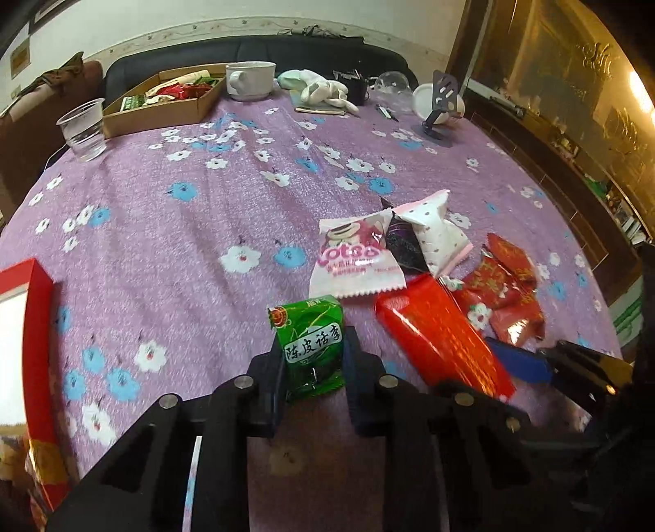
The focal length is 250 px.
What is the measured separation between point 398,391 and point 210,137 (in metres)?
0.30

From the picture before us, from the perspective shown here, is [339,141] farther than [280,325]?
Yes

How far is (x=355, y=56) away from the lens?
1011 millimetres

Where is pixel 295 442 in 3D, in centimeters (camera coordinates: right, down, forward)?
(-0.9, 8.3, 10.0)

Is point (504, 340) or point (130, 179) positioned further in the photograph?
point (130, 179)

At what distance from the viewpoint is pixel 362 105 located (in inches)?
15.72

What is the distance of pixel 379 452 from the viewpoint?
0.10 meters

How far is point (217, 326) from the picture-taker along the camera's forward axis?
129 millimetres

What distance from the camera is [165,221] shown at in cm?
16.5

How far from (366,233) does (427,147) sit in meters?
0.27

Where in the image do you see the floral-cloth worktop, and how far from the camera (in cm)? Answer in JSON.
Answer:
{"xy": [164, 228], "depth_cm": 16.1}

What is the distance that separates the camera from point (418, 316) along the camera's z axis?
0.13m

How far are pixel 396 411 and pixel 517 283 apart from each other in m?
0.16

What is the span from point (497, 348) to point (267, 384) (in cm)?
14.1

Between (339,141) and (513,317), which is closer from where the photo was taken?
(513,317)

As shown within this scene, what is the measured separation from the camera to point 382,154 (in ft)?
0.89

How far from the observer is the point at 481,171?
12.41 inches

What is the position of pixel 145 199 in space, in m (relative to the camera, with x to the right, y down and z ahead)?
(-0.147, -0.060, 0.177)
